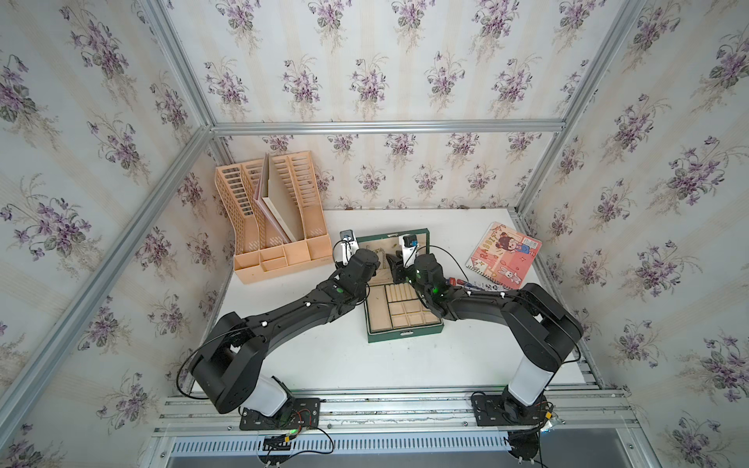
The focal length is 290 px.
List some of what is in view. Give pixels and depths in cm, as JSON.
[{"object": "aluminium front rail", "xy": [419, 413], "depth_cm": 76.0}, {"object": "peach plastic file organizer", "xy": [270, 209], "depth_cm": 87.7}, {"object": "beige folder in organizer", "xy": [276, 194], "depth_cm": 101.4}]
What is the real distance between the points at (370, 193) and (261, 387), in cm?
84.7
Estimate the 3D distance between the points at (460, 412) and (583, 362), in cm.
42.2
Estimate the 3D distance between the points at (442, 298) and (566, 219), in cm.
64.1
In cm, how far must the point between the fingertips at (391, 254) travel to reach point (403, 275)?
10.8
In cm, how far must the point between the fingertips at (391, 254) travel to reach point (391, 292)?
12.5
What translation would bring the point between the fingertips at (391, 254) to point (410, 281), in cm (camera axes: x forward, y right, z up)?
-11.6, 4.7, -6.8
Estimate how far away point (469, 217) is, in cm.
123.8
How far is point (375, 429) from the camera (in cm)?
73.6
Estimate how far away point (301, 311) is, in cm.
53.2
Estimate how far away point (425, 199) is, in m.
1.238
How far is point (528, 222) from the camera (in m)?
1.243
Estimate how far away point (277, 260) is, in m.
0.988
